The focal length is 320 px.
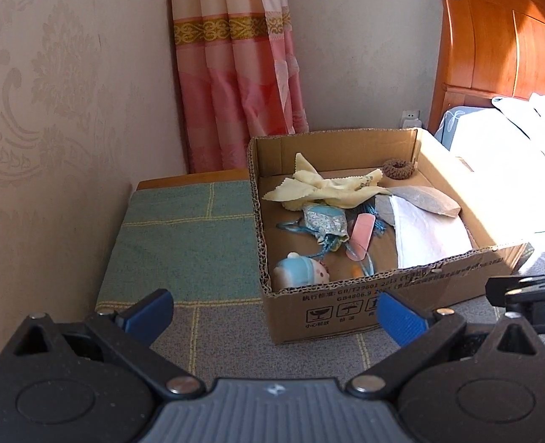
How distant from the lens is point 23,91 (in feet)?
0.632

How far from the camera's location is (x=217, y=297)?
297 millimetres

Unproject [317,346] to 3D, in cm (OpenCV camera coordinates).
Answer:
(3.8, 10.7, 25.2)

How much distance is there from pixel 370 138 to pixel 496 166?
2.117 ft

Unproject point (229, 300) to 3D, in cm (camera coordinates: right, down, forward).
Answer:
(-4.1, 7.6, 29.4)

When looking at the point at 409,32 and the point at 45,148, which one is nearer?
the point at 45,148

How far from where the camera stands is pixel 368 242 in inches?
12.30

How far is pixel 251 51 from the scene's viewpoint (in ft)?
2.242

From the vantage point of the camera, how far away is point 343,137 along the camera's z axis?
404 mm

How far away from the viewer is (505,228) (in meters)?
0.253

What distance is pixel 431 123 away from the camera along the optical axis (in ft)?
3.674

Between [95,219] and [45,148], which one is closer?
[45,148]

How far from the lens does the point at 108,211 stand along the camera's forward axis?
37.5 centimetres

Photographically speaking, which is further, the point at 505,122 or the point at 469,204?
the point at 505,122

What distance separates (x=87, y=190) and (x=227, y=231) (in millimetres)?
177

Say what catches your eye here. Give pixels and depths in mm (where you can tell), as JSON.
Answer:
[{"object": "small blue-capped doll", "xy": [301, 269], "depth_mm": 243}, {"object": "blue pouch", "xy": [324, 223], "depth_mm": 305}, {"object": "beige sachet", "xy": [427, 200], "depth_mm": 316}, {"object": "brown scrunchie", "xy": [397, 167], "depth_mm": 423}, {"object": "yellow cloth", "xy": [329, 188]}, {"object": "pink strip", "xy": [360, 230], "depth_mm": 323}]

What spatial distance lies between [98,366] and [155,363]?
0.54 inches

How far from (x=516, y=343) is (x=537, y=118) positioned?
3.810 feet
